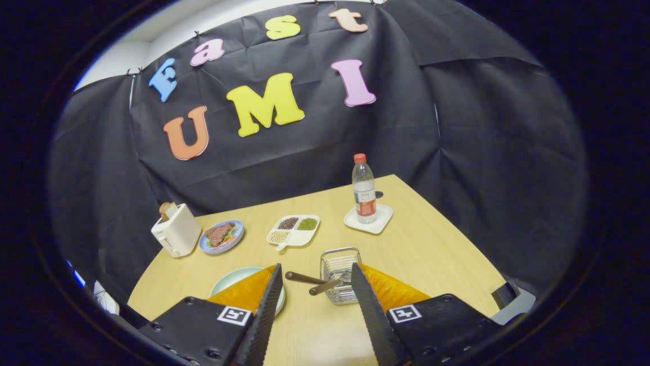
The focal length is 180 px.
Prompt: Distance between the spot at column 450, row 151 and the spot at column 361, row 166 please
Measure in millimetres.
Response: 674mm

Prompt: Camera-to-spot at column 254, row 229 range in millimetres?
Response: 615mm

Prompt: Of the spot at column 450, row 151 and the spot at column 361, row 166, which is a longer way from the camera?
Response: The spot at column 450, row 151

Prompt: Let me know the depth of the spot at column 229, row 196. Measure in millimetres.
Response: 922mm

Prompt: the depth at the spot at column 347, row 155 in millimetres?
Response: 941mm

